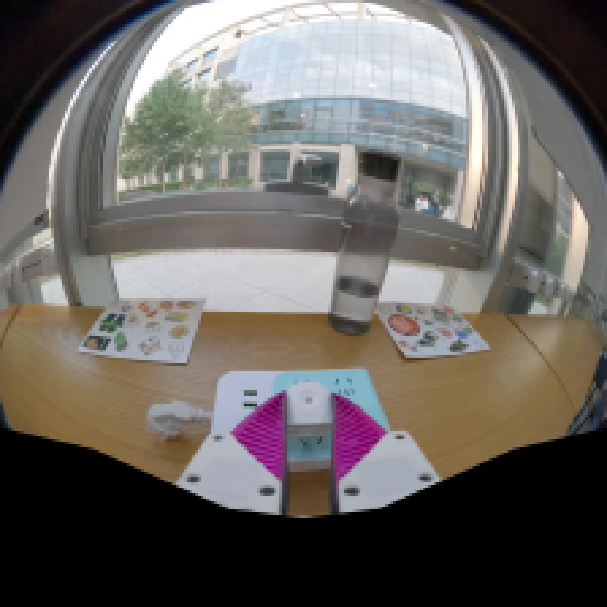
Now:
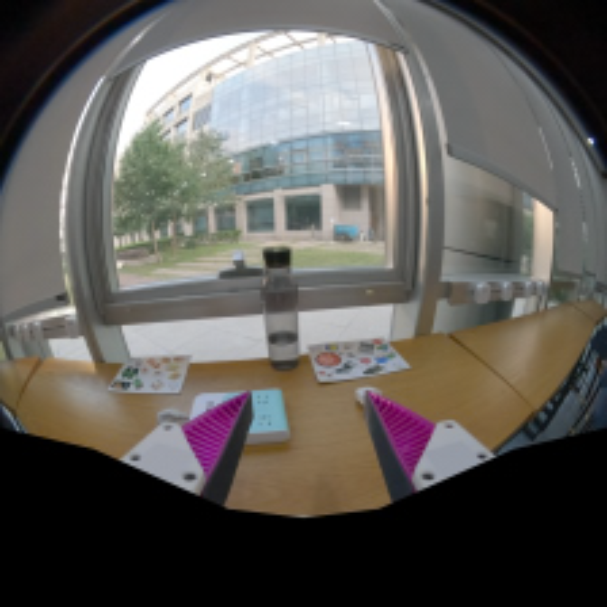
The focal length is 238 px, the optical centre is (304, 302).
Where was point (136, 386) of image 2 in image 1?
[118, 345]
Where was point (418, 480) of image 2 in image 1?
on the gripper
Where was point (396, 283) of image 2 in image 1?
[476, 245]
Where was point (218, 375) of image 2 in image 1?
[250, 334]
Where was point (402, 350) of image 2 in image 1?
[477, 326]
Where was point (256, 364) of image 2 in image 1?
[307, 321]
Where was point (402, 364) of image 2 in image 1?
[482, 343]
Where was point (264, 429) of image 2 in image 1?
hidden
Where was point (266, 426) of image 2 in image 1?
hidden
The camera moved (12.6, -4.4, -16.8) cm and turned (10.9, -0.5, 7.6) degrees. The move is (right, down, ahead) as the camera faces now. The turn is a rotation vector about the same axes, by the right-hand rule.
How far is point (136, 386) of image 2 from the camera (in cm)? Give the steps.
In image 1: (118, 345)
Lens distortion: too large to triangulate
Depth by eye: about 40.9 cm
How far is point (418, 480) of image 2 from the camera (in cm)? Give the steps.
In image 1: it moves with the camera, so can't triangulate
Depth by eye: about 5.8 cm
